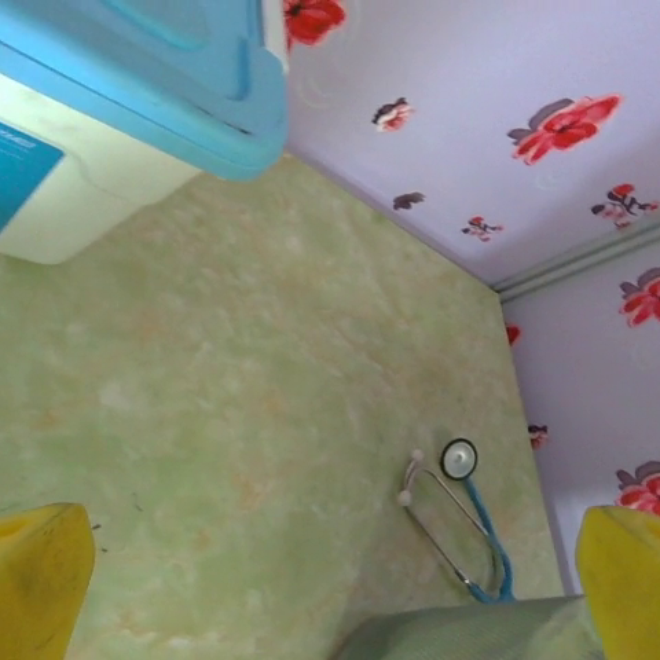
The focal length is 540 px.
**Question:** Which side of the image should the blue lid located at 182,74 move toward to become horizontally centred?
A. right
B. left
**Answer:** A

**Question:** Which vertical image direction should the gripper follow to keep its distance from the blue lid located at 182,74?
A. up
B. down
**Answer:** B

